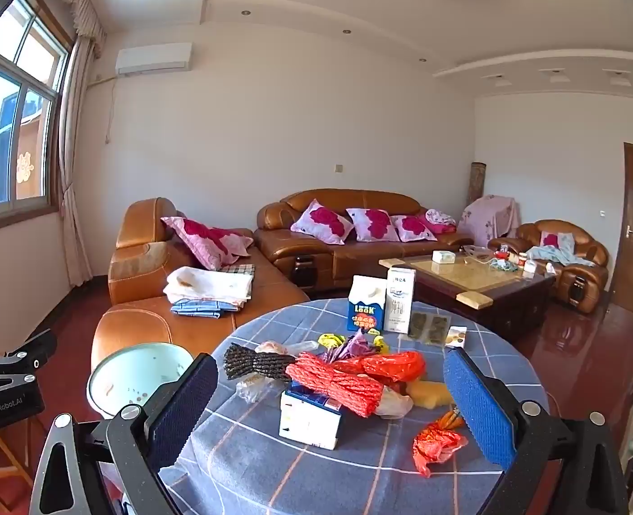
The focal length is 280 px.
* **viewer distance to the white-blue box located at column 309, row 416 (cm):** 27.4
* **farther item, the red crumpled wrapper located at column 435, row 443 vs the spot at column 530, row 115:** spot at column 530, row 115
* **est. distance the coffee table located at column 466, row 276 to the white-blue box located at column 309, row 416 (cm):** 152.2
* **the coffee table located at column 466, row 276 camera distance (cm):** 149.3
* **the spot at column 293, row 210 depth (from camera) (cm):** 270.6
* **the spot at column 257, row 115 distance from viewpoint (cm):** 263.8
